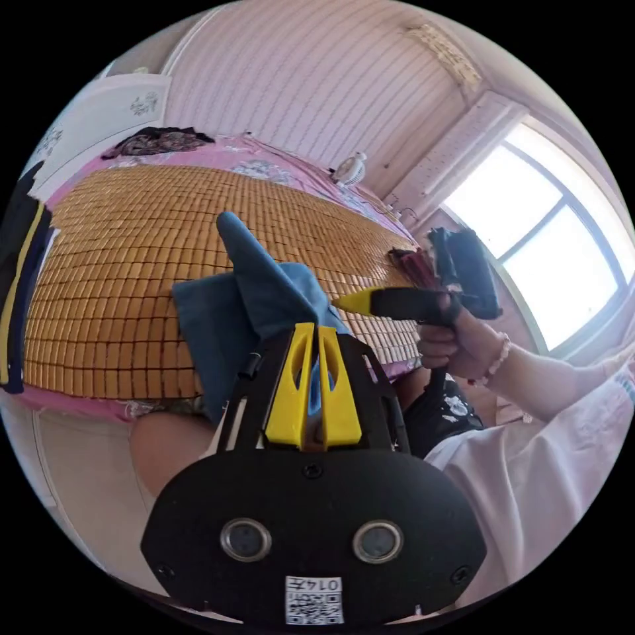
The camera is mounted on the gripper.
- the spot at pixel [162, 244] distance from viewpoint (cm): 30.0
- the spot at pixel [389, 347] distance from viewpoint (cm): 49.2
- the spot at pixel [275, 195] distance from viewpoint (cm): 65.7
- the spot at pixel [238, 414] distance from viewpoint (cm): 6.6
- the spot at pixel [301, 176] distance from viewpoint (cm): 97.7
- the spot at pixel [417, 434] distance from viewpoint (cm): 38.0
